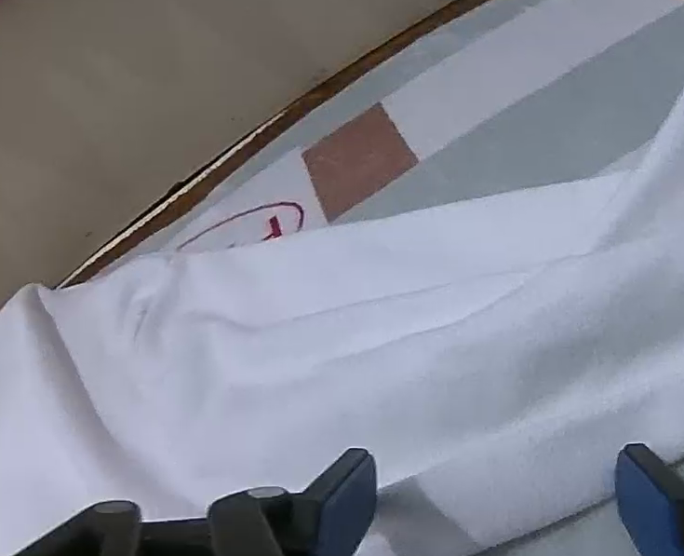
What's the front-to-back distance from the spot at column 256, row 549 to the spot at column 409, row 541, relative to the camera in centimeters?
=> 7.6 cm
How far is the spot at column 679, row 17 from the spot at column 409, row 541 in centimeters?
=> 25.2 cm
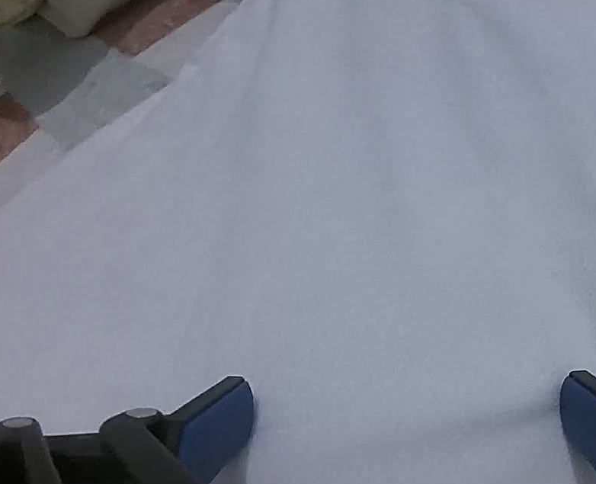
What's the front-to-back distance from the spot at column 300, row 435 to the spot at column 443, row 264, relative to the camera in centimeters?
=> 2.2 cm
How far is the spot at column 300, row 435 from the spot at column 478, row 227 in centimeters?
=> 8.7 cm
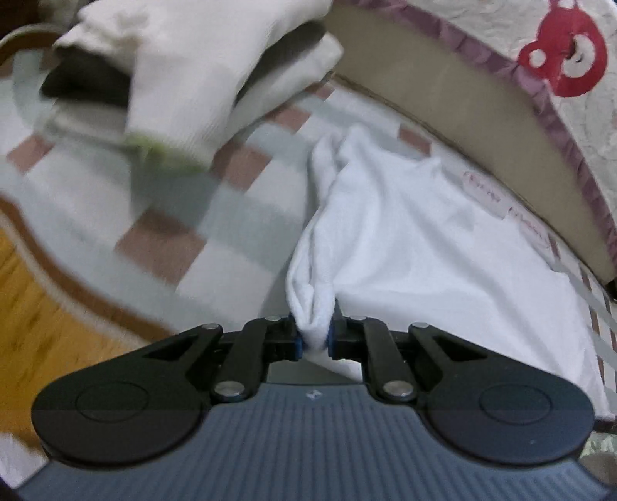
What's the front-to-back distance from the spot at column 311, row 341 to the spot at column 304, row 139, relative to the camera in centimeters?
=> 21.9 cm
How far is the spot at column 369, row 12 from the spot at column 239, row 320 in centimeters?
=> 55.3 cm
